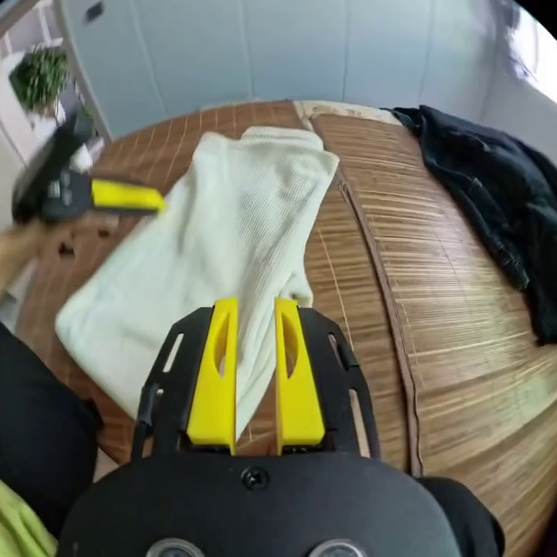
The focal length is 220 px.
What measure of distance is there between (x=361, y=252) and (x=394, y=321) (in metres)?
0.114

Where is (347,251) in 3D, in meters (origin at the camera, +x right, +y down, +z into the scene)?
(0.104, -0.042, 0.331)

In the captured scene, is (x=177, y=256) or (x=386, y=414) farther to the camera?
(x=177, y=256)

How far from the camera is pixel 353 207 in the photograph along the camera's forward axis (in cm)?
38.1

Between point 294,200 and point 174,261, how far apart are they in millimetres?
193

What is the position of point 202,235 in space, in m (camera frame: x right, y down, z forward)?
(-0.104, -0.062, 0.295)

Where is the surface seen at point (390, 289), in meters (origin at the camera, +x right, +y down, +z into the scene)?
(0.158, 0.011, 0.294)

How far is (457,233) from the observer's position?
349 millimetres

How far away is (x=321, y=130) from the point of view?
0.558 m

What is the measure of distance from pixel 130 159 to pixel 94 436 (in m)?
0.770

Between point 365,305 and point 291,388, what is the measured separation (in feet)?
0.794

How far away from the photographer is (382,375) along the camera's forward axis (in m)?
0.234

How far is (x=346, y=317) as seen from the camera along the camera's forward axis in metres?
0.276

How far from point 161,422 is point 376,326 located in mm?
270

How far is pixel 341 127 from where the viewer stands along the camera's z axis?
1.876 feet

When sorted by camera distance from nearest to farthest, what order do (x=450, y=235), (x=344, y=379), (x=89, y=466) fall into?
(x=344, y=379)
(x=89, y=466)
(x=450, y=235)

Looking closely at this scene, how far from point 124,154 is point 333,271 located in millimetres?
826

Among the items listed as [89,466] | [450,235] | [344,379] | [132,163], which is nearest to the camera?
[344,379]

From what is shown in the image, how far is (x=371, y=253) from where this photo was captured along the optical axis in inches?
12.89

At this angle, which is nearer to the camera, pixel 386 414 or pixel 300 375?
pixel 300 375

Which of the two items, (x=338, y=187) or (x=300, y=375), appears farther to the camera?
(x=338, y=187)

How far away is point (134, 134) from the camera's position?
72.1 cm

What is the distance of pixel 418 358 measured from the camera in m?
0.241
